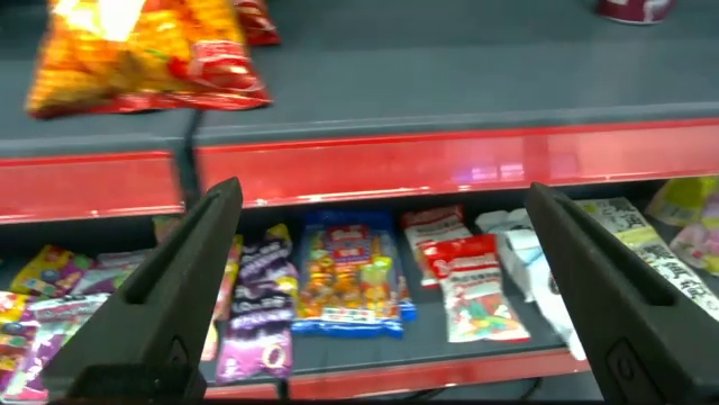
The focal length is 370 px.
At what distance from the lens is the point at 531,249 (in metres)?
0.590

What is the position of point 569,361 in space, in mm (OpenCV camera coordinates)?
(313, 227, 552)

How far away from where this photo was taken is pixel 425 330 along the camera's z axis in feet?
1.845

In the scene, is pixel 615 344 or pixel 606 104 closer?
pixel 615 344

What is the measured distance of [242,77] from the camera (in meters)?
0.252

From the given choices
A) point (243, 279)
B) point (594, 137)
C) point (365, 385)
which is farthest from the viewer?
point (243, 279)

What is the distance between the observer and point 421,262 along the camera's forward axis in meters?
0.629

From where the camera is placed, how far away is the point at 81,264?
64.5 centimetres

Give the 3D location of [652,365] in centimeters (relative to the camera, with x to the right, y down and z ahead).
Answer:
(5.6, 3.0, 7.1)

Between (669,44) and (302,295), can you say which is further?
(302,295)

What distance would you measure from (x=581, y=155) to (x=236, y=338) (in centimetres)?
50.1

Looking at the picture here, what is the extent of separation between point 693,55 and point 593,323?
36.9 cm

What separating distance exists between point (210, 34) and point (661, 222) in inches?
33.36

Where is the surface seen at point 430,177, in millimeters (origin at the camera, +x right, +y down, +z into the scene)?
(48, -22, 248)

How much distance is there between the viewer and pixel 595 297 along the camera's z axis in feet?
0.294

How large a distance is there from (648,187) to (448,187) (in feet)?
2.347

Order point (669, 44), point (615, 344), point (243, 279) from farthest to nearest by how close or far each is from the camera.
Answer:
point (243, 279) → point (669, 44) → point (615, 344)

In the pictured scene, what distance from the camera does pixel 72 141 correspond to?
0.751 ft

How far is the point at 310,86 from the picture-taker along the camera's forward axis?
28.2 cm

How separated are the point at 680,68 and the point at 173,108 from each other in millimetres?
400

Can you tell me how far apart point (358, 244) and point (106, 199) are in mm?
429

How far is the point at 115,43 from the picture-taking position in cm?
22.0
